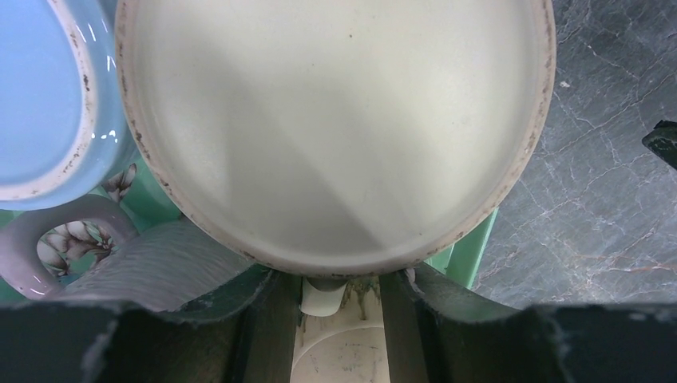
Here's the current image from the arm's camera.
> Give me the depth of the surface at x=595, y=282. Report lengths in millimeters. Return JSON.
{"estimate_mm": 233}
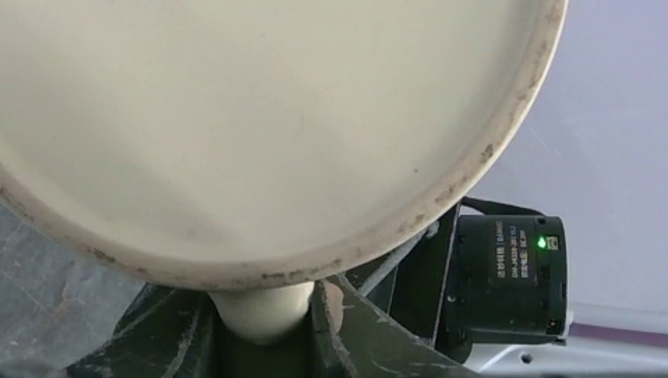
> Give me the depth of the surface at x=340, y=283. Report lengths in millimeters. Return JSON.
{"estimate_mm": 111}
